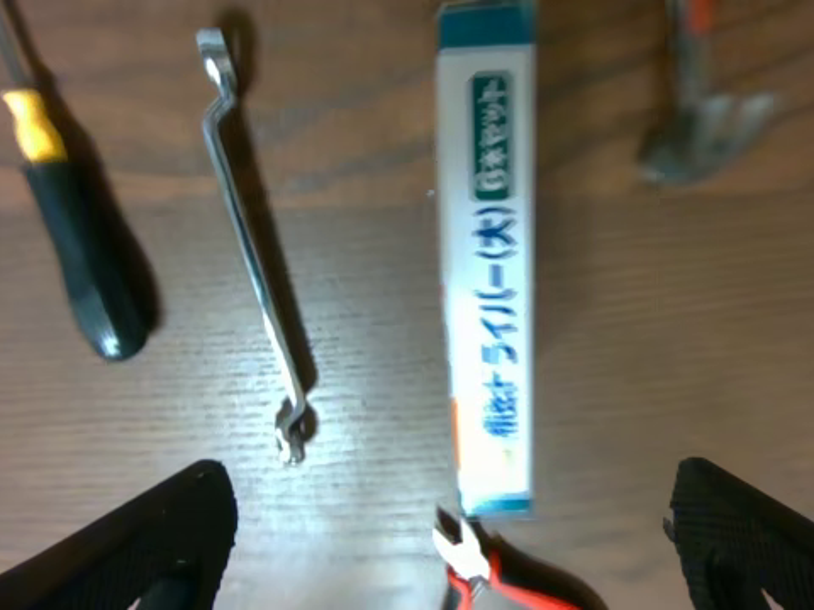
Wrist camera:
Looking at the gripper, is the screwdriver at 111,314 off to its left or its right?
=> left
Relative to the fingertips, is the thin metal wrench at 207,39 or the box at 487,27 nearer?
=> box
Distance the end effector must still advance to draw level with the screwdriver at 111,314? Measure in mm. Digits only.
=> 110
